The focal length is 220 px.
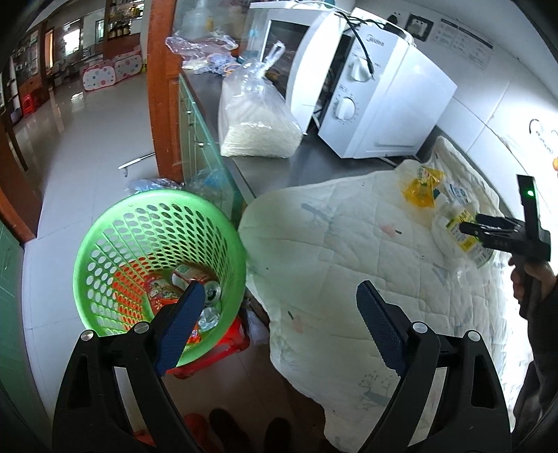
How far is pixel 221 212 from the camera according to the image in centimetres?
31.3

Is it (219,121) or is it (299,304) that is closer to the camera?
(299,304)

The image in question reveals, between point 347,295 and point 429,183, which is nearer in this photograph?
point 347,295

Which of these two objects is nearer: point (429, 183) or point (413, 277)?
point (413, 277)

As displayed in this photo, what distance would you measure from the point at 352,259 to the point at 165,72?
964 millimetres

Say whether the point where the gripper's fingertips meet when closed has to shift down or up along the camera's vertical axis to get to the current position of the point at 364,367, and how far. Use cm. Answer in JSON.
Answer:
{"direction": "down", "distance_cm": 10.6}

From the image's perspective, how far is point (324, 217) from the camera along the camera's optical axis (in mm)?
263

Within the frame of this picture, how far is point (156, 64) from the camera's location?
1.885 feet

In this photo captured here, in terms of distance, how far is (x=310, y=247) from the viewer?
0.766 ft

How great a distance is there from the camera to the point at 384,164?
0.407m

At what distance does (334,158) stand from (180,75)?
2.389ft

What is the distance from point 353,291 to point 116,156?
176.7cm

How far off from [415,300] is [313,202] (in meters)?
0.188

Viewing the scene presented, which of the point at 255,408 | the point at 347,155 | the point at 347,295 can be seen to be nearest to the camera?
the point at 347,295

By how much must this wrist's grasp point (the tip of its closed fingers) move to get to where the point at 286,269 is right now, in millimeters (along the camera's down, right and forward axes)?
(12, 6, 94)

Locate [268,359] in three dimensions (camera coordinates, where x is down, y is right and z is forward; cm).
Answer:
(57.7, -5.6, 79.3)

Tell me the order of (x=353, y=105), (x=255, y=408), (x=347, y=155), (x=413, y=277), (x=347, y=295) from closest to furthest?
(x=347, y=295)
(x=413, y=277)
(x=353, y=105)
(x=347, y=155)
(x=255, y=408)

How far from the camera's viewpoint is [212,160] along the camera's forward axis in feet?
1.342

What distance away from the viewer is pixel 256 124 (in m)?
0.276

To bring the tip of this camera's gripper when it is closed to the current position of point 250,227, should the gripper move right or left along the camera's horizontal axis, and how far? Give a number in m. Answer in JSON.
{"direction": "left", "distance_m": 0.037}

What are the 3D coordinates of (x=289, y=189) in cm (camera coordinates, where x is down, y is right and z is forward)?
(-4.7, 1.1, 27.6)

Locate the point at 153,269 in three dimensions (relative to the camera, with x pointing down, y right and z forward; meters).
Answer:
(0.099, -0.287, 0.417)

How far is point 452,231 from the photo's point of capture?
0.283 meters

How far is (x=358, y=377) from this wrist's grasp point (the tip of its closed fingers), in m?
0.143

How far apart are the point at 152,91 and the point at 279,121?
797mm

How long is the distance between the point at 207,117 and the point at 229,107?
132 millimetres

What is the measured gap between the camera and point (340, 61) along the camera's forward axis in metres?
0.266
